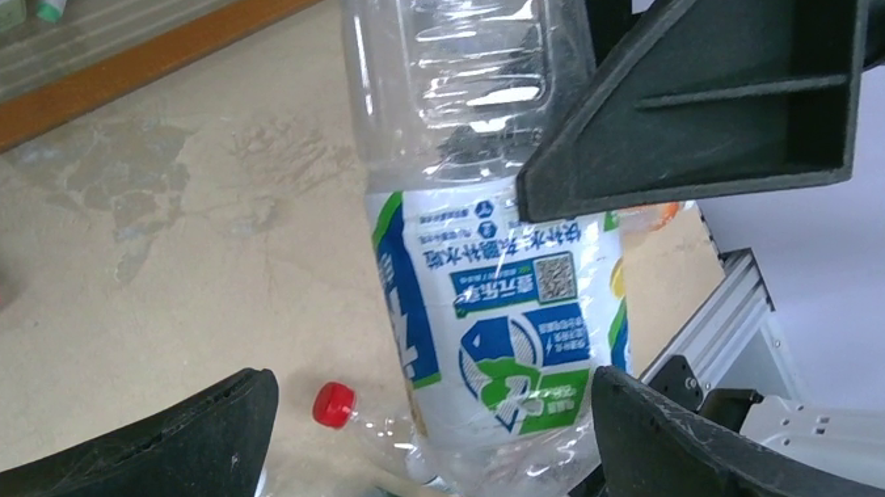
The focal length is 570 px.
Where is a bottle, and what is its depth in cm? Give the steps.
Pixel: (470, 59)
Edge pixels: (383, 284), (620, 248)
Size in the image = sqrt((620 - 383)^2 + (284 - 248)^2) = 240 px
True size ≈ 6.2 cm
Depth = focal length * true size / size in the image = 570 * 6.2 / 240 = 14.7 cm
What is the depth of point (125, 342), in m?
0.376
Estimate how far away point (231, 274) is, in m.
0.415
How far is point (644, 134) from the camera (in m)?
0.134
